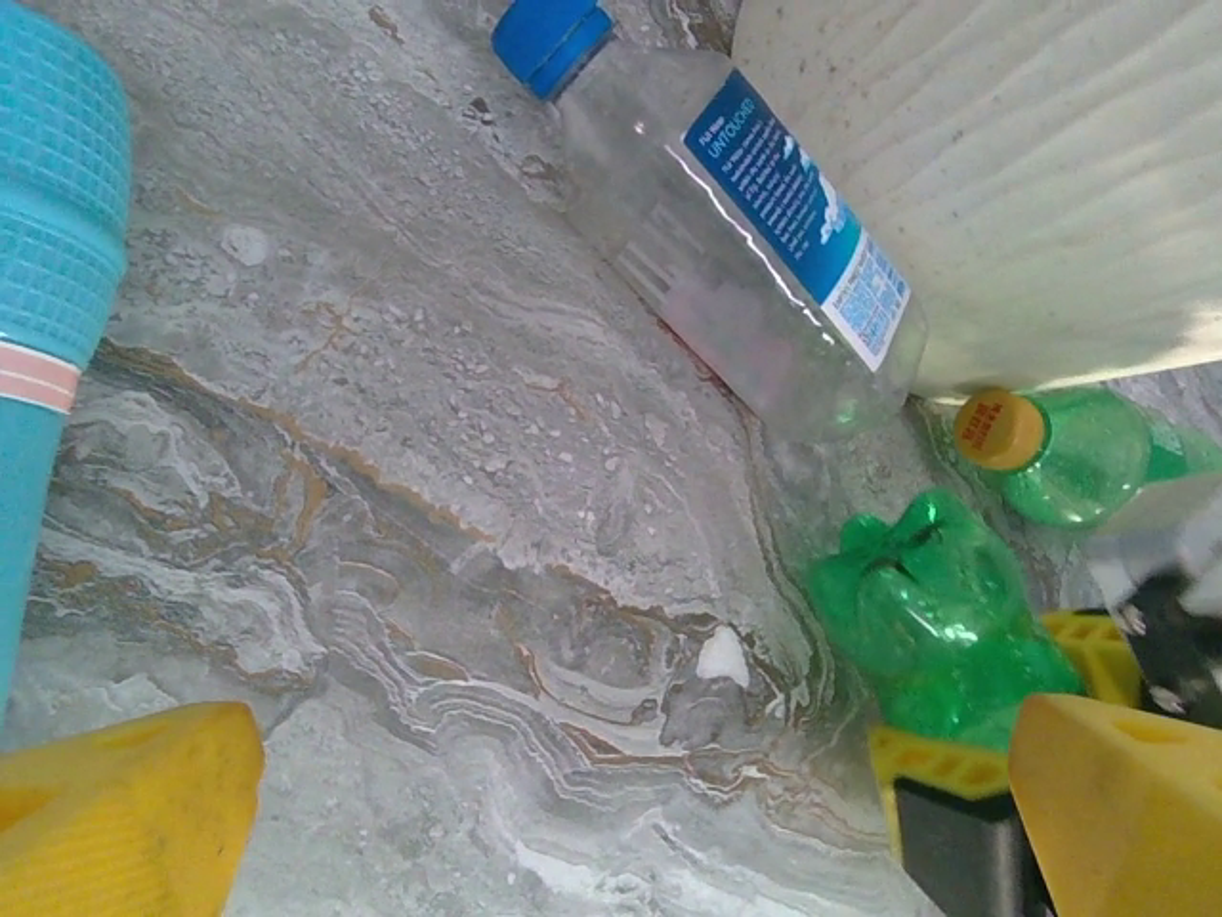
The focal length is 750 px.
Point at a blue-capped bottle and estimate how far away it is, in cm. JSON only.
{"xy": [701, 199], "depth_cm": 19.7}
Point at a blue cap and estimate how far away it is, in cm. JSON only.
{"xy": [545, 39], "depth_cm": 19.4}
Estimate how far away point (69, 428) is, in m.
0.156
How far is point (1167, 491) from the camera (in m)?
0.191
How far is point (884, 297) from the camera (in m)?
0.230
